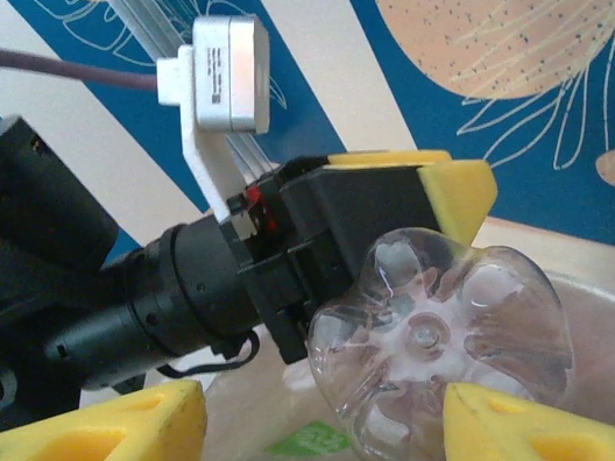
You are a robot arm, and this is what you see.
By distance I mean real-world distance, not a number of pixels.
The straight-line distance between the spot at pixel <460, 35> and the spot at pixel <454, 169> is 210 mm.
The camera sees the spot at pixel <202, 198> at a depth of 778 mm.
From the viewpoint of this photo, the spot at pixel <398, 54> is 376 mm away.
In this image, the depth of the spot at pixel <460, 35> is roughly 319 mm.
